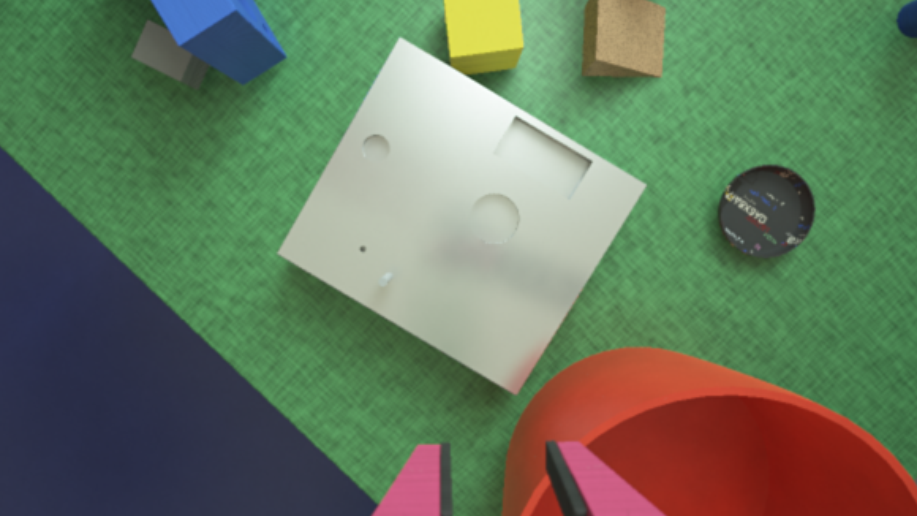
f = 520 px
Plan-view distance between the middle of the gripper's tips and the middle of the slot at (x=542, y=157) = 101 mm
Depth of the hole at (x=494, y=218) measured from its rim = 5 mm
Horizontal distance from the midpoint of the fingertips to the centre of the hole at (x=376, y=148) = 114 mm
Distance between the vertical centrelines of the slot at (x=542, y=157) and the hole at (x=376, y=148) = 116 mm
